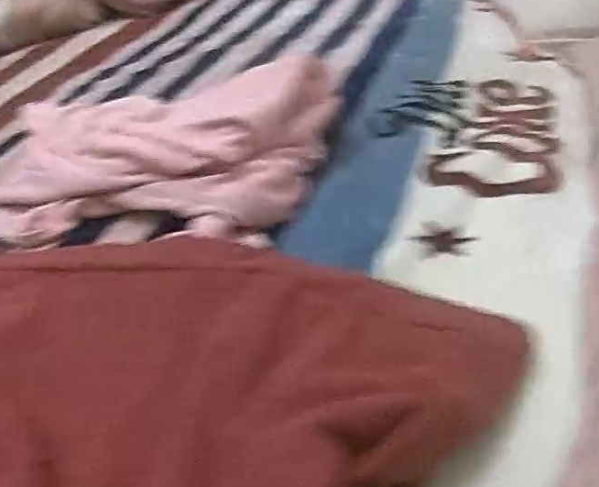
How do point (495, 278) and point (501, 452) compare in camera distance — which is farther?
point (495, 278)

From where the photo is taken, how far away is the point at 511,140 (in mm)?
426

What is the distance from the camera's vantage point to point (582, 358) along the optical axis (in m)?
0.242

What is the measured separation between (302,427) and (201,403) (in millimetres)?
47

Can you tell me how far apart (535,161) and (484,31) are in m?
0.365

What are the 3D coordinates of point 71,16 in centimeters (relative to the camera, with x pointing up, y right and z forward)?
(43.5, -38.1, 91.7)

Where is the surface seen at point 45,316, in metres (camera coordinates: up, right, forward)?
(-0.035, -0.133, 0.276)

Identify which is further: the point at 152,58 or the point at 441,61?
the point at 152,58

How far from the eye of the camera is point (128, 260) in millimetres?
312

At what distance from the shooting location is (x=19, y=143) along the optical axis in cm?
55.1

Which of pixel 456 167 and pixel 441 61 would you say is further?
pixel 441 61

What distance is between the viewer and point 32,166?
0.442 m

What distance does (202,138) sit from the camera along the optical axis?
0.361 m

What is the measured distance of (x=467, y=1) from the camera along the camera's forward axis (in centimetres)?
82.6

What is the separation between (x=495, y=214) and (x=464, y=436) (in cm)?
18.8

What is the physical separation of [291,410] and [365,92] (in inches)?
15.01

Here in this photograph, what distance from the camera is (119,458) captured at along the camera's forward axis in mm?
207

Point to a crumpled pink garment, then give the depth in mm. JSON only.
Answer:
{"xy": [180, 160], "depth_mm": 360}

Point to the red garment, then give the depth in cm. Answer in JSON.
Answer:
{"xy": [126, 472], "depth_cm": 20.3}
